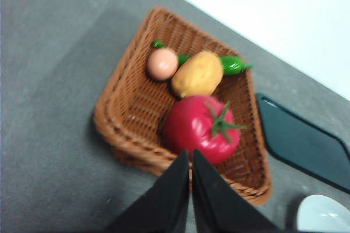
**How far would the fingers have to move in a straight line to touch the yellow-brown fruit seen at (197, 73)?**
I estimate 23.2 centimetres.

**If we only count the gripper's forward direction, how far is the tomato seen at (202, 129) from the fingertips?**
Roughly 13.3 centimetres.

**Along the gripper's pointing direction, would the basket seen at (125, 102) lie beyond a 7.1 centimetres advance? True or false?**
True

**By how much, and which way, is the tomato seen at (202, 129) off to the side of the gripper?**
That's 1.1 centimetres right.

